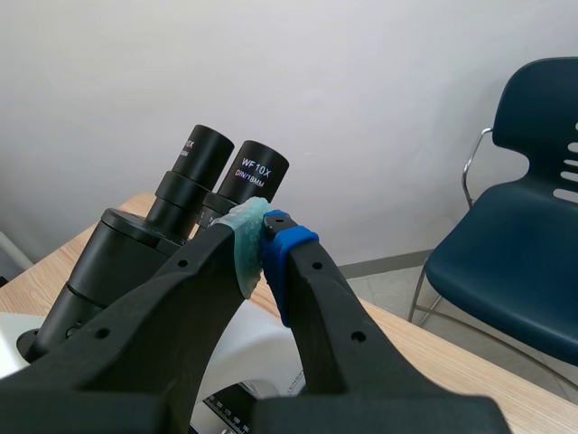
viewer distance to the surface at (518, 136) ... 91 centimeters
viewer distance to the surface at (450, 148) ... 109 centimeters
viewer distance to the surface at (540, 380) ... 103 centimeters
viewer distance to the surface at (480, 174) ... 108 centimeters
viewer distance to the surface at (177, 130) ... 102 centimeters
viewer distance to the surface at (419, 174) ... 115 centimeters
